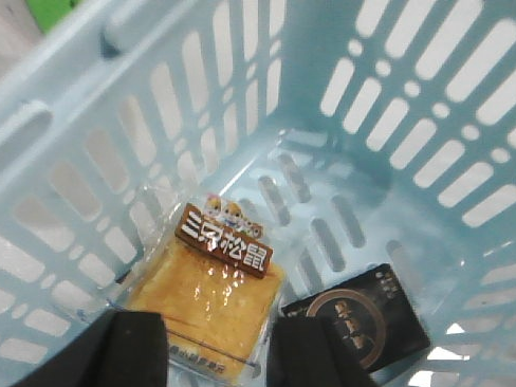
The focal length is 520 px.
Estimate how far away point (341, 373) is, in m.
0.093
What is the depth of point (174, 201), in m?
0.319
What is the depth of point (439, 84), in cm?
26.3
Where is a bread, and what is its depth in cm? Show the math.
Location: (210, 303)
Endpoints: (145, 275), (262, 328)
Span in pixels = sqrt((262 - 145)^2 + (328 - 275)^2) = 128 px
Real span: about 7.3 cm
Depth = focal length * real span / span in pixels = 520 * 7.3 / 128 = 29.7 cm
